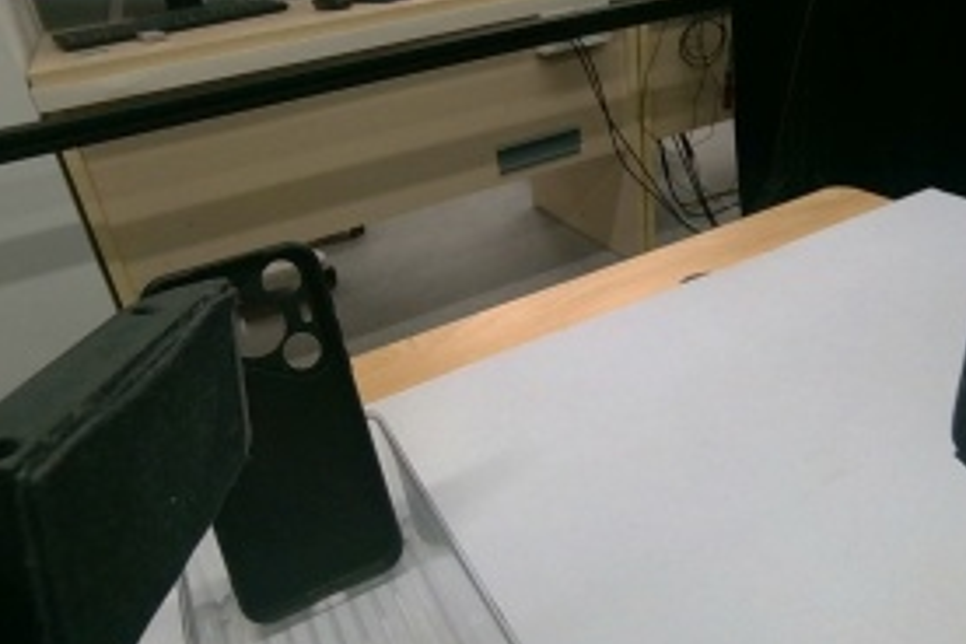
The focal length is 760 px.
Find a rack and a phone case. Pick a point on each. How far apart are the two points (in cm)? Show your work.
Rack: pixel (372, 631), depth ≈ 34.2 cm
Phone case: pixel (306, 439), depth ≈ 35.5 cm
Offset across the image ≈ 9.1 cm
Depth offset = 35.5 - 34.2 = 1.3 cm
Distance = √(offset across the image² + depth offset²) = √(9.1² + 1.3²) = 9.2 cm
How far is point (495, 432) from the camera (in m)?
0.461
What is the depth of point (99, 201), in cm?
133.9
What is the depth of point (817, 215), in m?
0.721
